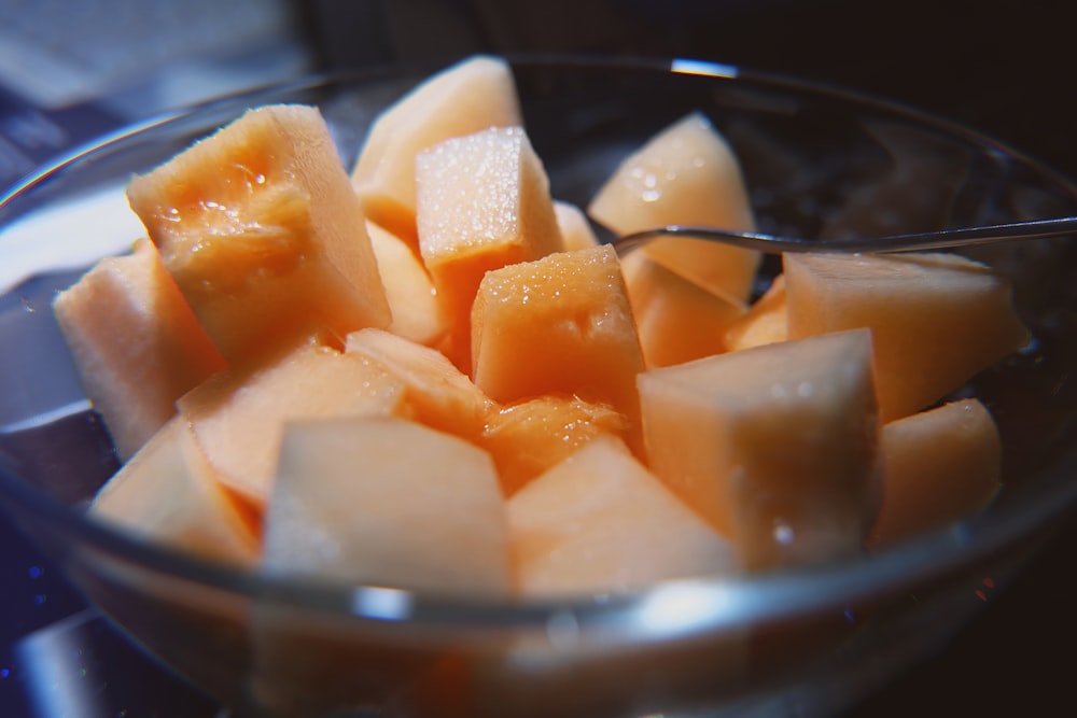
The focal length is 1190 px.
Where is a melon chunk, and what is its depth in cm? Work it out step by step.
Location: (263, 231)
Endpoints: (198, 143), (338, 333)
Span in pixels = sqrt((338 - 198)^2 + (333 - 143)^2) = 236 px
Physical span ≈ 3.1 cm
Distance from the camera = focal length * physical span / span in pixels = 1190 * 3.1 / 236 = 15.6 cm
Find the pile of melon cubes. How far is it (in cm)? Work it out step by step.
Location: (515, 365)
Endpoints: (55, 312), (990, 418)
Span in pixels = sqrt((990 - 55)^2 + (418 - 312)^2) = 941 px
Physical span ≈ 12.4 cm
Distance from the camera = focal length * physical span / span in pixels = 1190 * 12.4 / 941 = 15.7 cm
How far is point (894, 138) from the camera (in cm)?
21.2
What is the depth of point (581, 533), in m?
0.13
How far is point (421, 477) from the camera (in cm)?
12.7
